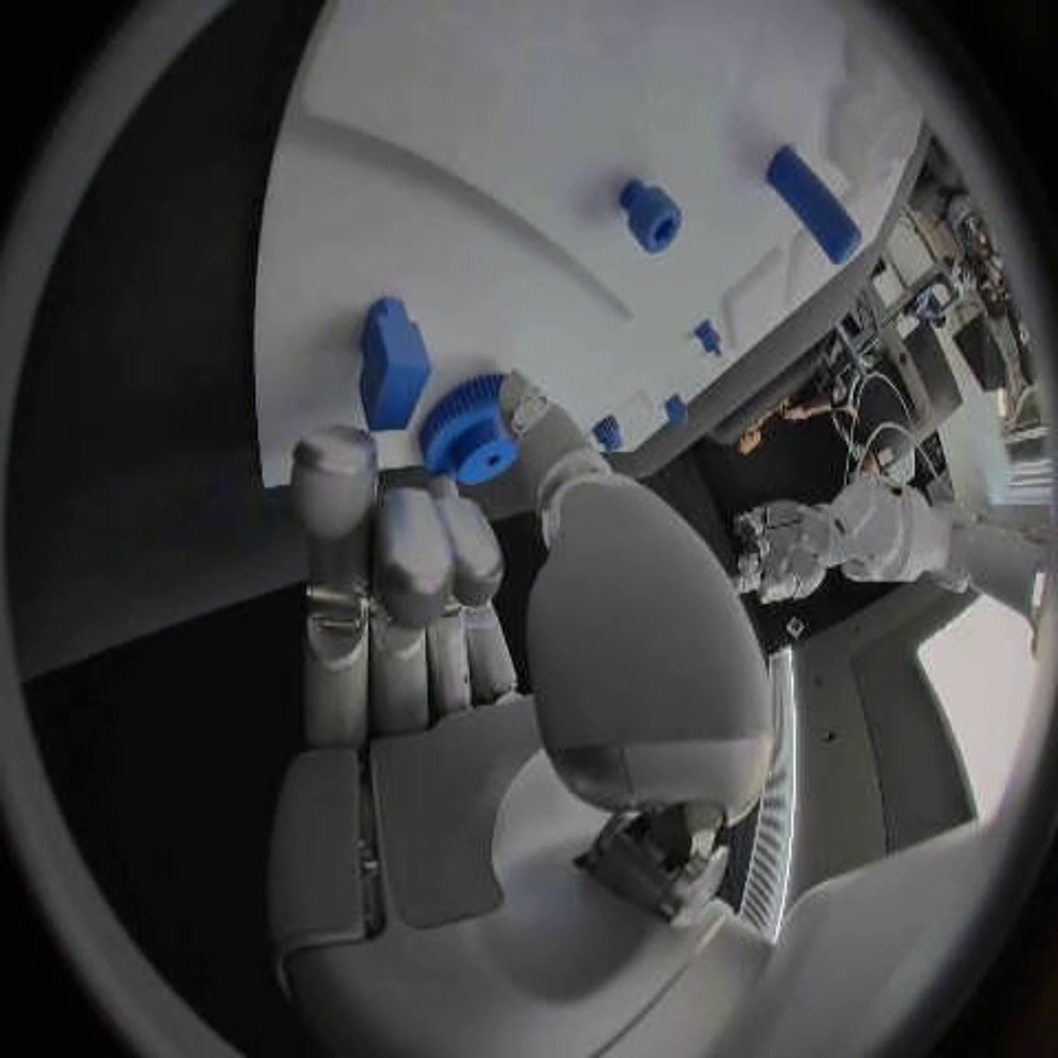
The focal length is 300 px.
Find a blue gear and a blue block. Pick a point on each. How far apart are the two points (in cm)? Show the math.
Blue gear: at (463, 435), depth ≈ 12.9 cm
Blue block: at (395, 373), depth ≈ 6.6 cm
Offset across the image ≈ 0.6 cm
Depth offset = 12.9 − 6.6 = 6.3 cm
Distance = √(offset across the image² + depth offset²) = √(0.6² + 6.3²) = 6.3 cm
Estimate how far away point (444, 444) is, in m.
0.13
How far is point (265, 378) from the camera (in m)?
0.07
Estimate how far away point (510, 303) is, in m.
0.10
